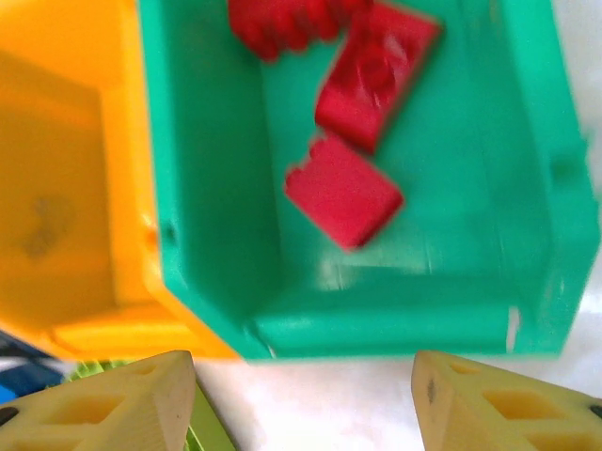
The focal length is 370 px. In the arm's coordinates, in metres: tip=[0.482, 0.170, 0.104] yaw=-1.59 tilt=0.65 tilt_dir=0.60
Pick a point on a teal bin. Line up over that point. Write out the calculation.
Teal bin: at (376, 329)
Going straight down, the gripper lands at: (353, 332)
Error right in the picture ~ 0.009 m
Error up in the picture ~ 0.001 m
Picture right, in the arm's axes = (cos(yaw), sin(yaw)) = (cos(-1.59), sin(-1.59)) = (-0.019, -1.000)
Picture up, in the arm's axes = (-sin(yaw), cos(yaw)) = (1.000, -0.019)
Move = error right * picture right + error up * picture up = 0.009 * (-0.019, -1.000) + 0.001 * (1.000, -0.019) = (0.001, -0.009) m
Target = tip + move = (0.482, 0.170) + (0.001, -0.009) = (0.483, 0.161) m
Length of the move = sqrt(0.001**2 + (-0.009)**2) = 0.009 m
Lined up already (within 0.02 m)? 0.009 < 0.02, so yes
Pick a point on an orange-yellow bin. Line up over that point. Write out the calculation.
Orange-yellow bin: at (66, 188)
Going straight down, the gripper lands at: (353, 332)
Error right in the picture ~ -0.173 m
Error up in the picture ~ 0.067 m
Picture right, in the arm's axes = (cos(yaw), sin(yaw)) = (cos(-1.59), sin(-1.59)) = (-0.019, -1.000)
Picture up, in the arm's axes = (-sin(yaw), cos(yaw)) = (1.000, -0.019)
Move = error right * picture right + error up * picture up = -0.173 * (-0.019, -1.000) + 0.067 * (1.000, -0.019) = (0.070, 0.172) m
Target = tip + move = (0.482, 0.170) + (0.070, 0.172) = (0.552, 0.342) m
Length of the move = sqrt(0.070**2 + 0.172**2) = 0.186 m
Lined up already (within 0.02 m)? 0.186 >= 0.02, so no
